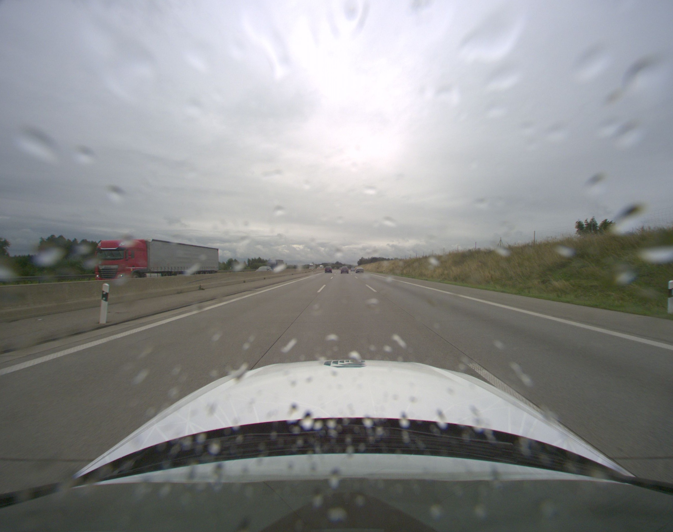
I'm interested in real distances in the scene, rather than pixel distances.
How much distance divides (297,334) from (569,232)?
22715 millimetres

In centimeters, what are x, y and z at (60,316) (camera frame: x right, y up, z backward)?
(-807, -148, -722)

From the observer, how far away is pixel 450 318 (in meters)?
7.22

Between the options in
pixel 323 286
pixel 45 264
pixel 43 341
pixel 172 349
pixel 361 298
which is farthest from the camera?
pixel 45 264

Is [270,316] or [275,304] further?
[275,304]

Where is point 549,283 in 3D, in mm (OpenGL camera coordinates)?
(12974, -1181, -15682)

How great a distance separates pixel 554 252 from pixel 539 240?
172 inches

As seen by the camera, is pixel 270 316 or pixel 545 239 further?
pixel 545 239

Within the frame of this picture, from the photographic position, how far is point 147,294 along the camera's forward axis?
1106 centimetres

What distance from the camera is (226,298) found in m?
12.9

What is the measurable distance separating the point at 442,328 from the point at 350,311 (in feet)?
10.7

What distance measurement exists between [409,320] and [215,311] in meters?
6.59

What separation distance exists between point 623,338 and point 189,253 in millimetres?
35230

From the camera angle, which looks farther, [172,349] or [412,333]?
[412,333]

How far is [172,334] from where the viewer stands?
19.3 ft

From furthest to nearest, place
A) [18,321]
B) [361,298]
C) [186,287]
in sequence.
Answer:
[186,287]
[361,298]
[18,321]

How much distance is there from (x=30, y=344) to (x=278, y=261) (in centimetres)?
6850

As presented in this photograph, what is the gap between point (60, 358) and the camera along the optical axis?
4360 millimetres

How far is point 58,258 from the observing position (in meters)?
50.6

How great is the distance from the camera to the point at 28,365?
13.4 feet

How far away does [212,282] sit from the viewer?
54.5 feet

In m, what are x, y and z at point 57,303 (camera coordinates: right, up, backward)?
(-8.57, -1.15, -7.60)

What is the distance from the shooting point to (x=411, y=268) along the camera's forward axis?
48.9 meters
